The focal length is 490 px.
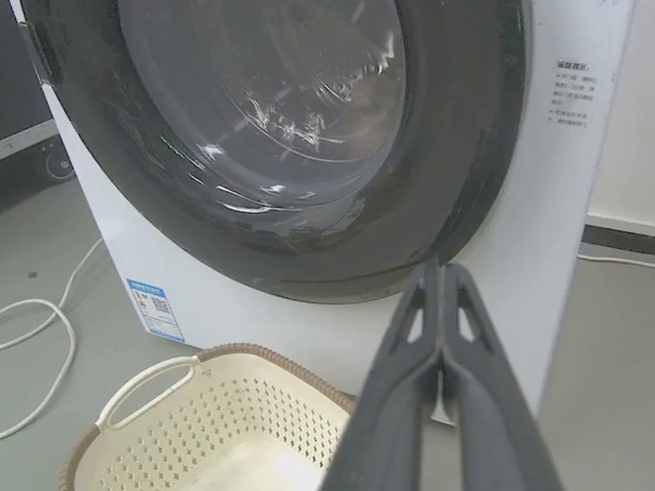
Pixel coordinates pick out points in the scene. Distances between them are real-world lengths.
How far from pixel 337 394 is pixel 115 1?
1.479ft

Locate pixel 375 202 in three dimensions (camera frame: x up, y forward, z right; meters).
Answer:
(0.038, 0.420, 0.042)

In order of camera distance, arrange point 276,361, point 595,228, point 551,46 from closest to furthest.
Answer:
point 551,46
point 276,361
point 595,228

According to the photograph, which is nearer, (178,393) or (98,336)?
(178,393)

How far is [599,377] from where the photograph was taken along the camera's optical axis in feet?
2.20

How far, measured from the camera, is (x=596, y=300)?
80.5 centimetres

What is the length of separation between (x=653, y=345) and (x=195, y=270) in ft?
2.33

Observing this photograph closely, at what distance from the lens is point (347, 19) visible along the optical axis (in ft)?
1.40

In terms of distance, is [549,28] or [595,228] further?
[595,228]

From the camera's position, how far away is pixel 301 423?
0.61 meters

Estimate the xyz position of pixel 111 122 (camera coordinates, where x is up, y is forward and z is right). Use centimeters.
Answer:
(12.8, 55.3, -22.0)

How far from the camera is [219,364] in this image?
0.61 metres

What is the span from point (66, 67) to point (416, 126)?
376mm

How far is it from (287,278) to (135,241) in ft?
0.90

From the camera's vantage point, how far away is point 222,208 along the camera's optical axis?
1.790ft

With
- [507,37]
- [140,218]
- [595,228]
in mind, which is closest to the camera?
[507,37]

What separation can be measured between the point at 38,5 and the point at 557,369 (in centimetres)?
77.4

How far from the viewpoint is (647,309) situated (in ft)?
2.51

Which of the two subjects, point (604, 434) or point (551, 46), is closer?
point (551, 46)

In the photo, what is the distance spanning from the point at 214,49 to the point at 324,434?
17.42 inches

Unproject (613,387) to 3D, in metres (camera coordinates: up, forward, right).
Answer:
(-0.215, 0.652, 0.424)

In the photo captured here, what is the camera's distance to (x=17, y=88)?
1.23 meters

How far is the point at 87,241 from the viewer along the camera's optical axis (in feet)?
3.84
